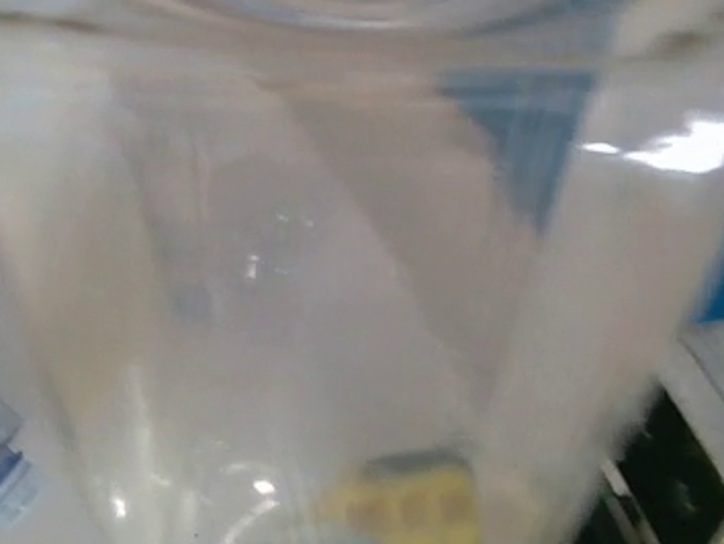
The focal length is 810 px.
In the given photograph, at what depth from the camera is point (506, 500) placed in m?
0.215

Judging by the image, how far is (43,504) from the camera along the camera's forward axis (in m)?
0.400

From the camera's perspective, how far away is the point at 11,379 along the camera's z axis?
1.373 feet

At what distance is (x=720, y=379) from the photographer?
0.582ft

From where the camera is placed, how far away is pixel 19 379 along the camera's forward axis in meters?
0.423

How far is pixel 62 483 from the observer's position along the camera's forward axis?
1.355 feet

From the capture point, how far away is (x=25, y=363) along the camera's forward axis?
43.1 centimetres
